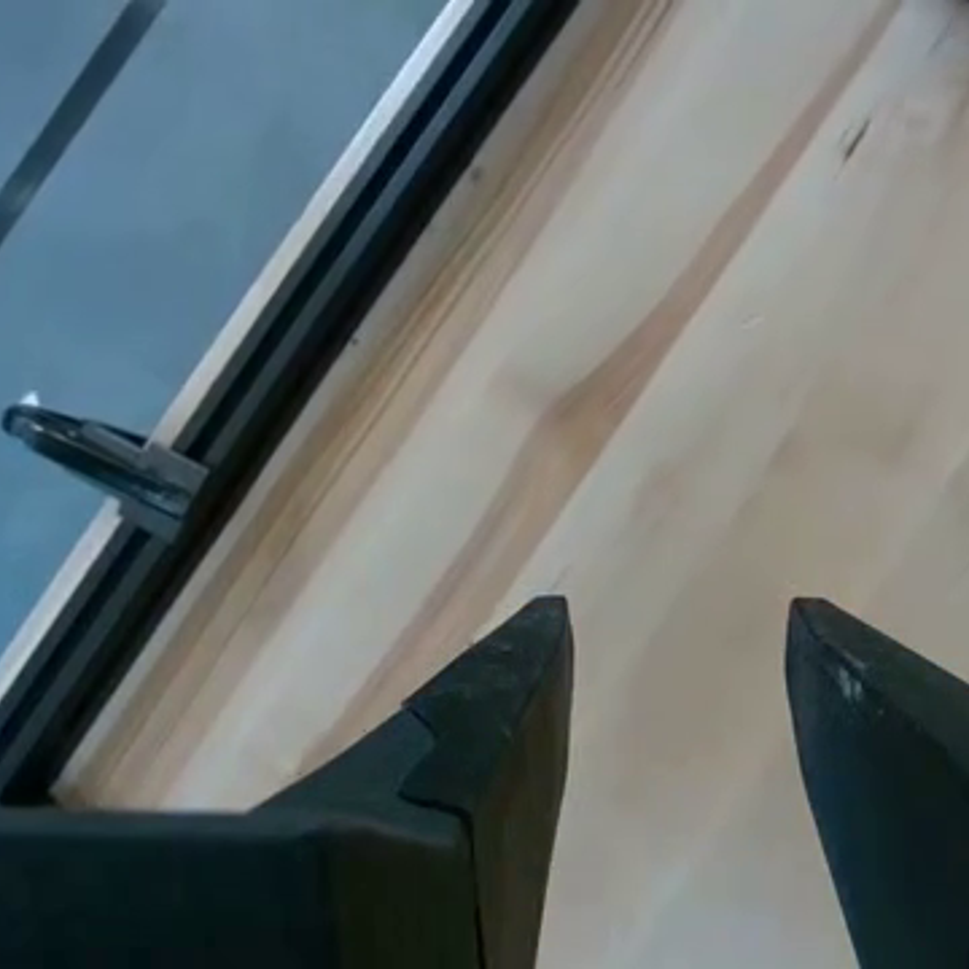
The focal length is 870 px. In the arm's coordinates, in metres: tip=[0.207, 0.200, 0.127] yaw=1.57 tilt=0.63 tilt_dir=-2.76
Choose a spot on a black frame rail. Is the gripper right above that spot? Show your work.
Black frame rail: at (281, 378)
Spot straight below the gripper: (780, 671)
Gap right in the image: about -0.150 m
Gap up in the image: about 0.093 m
Image right, in the arm's axes = (cos(yaw), sin(yaw)) = (cos(1.57), sin(1.57)) = (0.001, 1.000)
Image up, in the arm's axes = (-sin(yaw), cos(yaw)) = (-1.000, 0.001)
Move = gap right * image right + gap up * image up = -0.150 * (0.001, 1.000) + 0.093 * (-1.000, 0.001) = (-0.093, -0.150) m
Target = tip + move = (0.207, 0.200) + (-0.093, -0.150) = (0.114, 0.050) m
Distance to move = sqrt((-0.093)^2 + (-0.150)^2) = 0.176 m
Lined up (within 0.02 m)? 0.176 >= 0.02, so no
